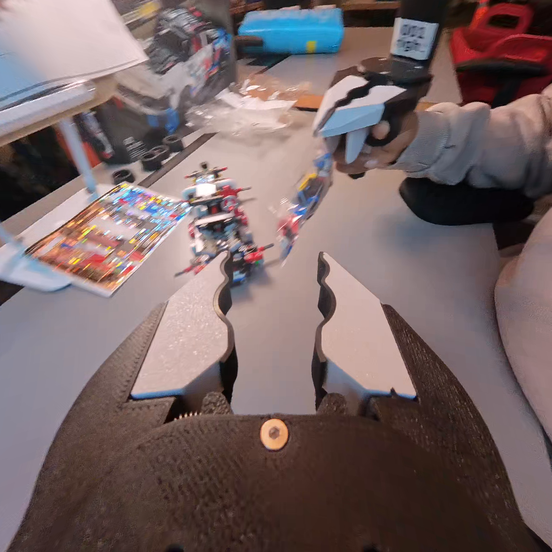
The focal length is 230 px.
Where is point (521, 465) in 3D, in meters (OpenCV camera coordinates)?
(0.189, 0.146, 0.178)

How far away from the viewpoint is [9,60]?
0.239 m

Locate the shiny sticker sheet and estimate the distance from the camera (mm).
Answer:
(110,236), 358 mm

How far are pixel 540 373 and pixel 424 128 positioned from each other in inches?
11.15

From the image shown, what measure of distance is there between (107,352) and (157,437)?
0.848 ft

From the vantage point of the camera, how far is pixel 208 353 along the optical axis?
7.2 cm

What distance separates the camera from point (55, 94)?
26.7 cm

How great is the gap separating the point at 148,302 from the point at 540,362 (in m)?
0.392

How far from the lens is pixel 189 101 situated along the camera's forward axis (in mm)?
558

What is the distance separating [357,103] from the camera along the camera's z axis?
202 mm

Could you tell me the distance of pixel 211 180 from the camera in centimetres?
32.4

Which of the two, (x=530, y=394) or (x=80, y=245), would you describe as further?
(x=80, y=245)

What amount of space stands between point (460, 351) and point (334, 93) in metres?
0.281

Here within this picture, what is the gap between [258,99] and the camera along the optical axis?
59.2 cm

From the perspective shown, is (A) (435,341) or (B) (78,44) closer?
(A) (435,341)

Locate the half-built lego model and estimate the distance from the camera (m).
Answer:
[218, 227], 0.318 m

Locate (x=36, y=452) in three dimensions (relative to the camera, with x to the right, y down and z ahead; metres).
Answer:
(-0.205, 0.151, 0.198)

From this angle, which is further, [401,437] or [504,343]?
[504,343]

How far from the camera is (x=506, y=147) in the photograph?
30.6 cm
